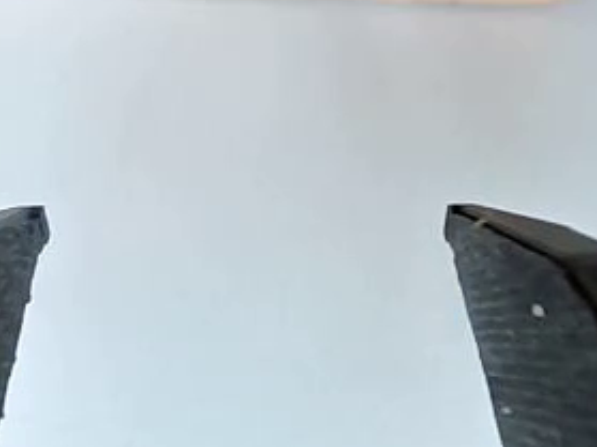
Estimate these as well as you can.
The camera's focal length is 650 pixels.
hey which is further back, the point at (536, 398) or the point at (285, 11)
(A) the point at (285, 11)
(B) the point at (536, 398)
A
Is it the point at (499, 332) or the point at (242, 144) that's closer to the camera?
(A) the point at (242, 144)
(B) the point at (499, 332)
B
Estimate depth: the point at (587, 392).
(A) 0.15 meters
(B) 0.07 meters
B
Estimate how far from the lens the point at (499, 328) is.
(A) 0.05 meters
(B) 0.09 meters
B
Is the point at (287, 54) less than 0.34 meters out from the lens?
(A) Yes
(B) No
A
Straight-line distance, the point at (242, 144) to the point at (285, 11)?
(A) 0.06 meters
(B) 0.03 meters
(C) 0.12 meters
B
